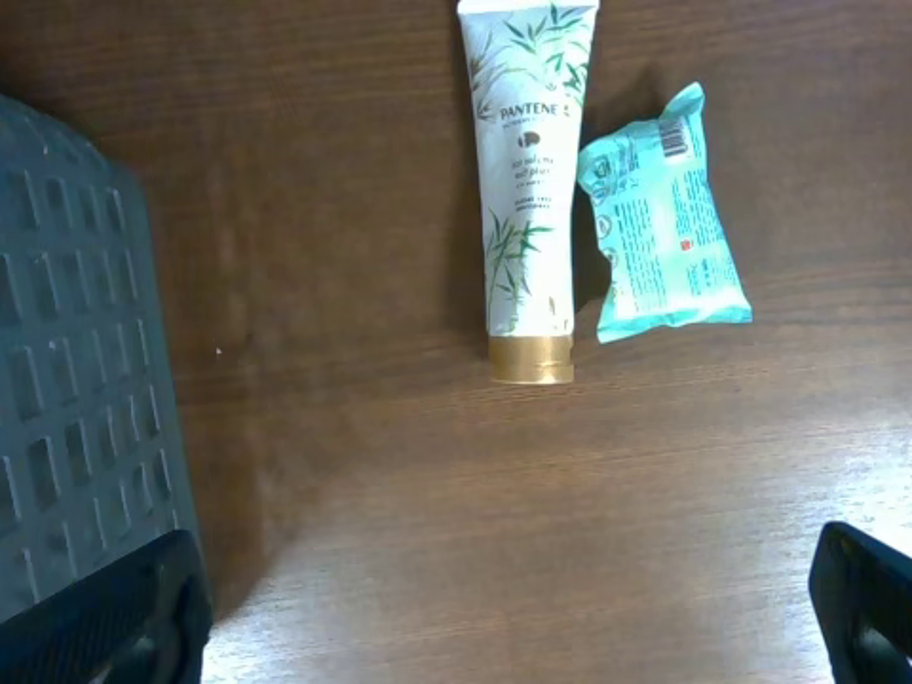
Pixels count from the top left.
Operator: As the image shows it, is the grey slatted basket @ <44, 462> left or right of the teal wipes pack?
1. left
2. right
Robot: 1
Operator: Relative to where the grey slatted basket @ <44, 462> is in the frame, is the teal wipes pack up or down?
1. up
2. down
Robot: 1
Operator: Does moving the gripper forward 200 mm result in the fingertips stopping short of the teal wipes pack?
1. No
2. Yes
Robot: 2
